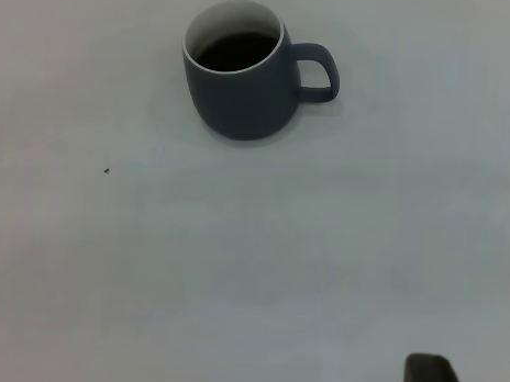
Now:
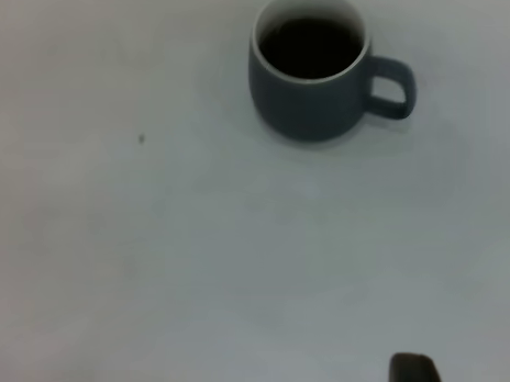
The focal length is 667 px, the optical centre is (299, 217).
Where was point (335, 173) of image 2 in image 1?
[283, 158]
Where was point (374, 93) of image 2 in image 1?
[302, 85]
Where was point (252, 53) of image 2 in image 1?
[185, 59]
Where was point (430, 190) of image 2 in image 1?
[370, 154]
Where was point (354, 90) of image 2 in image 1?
[282, 77]
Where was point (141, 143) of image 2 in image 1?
[103, 168]
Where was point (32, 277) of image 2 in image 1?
[21, 300]
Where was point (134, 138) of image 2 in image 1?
[96, 166]
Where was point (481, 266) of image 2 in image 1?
[430, 206]
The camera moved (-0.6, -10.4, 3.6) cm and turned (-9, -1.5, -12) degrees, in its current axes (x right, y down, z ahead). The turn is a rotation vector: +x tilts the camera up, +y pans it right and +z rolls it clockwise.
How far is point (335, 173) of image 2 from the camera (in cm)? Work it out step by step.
Same point in image 1: (283, 158)
Lens distortion: small
Corrected for the turn = (283, 158) rotated by (9, 1.5, 12) degrees = (324, 51)
Disparity in y = 51 − 173 = -122 px
Pixels from centre = 51 − 217 = -166 px
Depth = (focal length × move down − pixels from centre × move ahead) / disparity = (667 × (-10.4) − (-166) × 3.6) / (-122) = (-6936.8 − (-597.6)) / (-122) = -6339.2 / (-122) = 52.0 cm
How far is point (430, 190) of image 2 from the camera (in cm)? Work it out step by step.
Same point in image 1: (370, 154)
Lens distortion: small
Corrected for the turn = (370, 154) rotated by (9, 1.5, 12) degrees = (413, 65)
Disparity in y = 65 − 190 = -125 px
Pixels from centre = 65 − 217 = -152 px
Depth = (focal length × move down − pixels from centre × move ahead) / disparity = (667 × (-10.4) − (-152) × 3.6) / (-125) = (-6936.8 − (-547.2)) / (-125) = -6389.6 / (-125) = 51.1 cm
